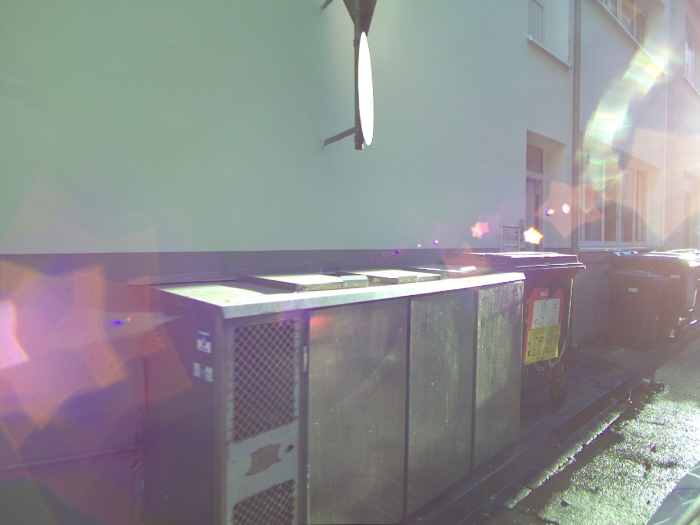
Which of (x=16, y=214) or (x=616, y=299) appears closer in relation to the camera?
(x=16, y=214)

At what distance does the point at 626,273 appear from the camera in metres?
6.12

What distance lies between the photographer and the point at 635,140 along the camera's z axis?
25.2 feet

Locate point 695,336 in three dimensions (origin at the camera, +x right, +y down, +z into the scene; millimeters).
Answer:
(5685, 1177, 7130)

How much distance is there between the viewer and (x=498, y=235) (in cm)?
464

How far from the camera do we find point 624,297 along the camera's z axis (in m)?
6.25

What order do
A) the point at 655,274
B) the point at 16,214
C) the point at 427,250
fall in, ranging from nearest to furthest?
the point at 16,214
the point at 427,250
the point at 655,274

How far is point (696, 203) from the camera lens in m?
12.4

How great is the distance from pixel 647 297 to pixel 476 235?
131 inches

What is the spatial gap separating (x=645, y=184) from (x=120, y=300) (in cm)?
1061

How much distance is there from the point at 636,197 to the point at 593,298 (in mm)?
3566

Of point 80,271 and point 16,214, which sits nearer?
point 16,214

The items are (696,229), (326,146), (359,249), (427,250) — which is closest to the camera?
(326,146)

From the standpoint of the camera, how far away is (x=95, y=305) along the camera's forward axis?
6.87 ft

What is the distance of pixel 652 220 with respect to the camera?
30.6ft

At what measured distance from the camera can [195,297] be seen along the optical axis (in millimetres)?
2339

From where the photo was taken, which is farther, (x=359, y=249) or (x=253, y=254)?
(x=359, y=249)

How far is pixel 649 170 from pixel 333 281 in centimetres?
963

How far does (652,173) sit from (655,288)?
470cm

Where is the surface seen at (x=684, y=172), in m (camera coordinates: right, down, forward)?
(7.82, -2.03, 10.09)

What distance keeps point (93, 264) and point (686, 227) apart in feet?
41.6

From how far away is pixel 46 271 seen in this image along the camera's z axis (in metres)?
1.96

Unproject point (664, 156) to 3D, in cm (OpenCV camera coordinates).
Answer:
(662, -214, 907)
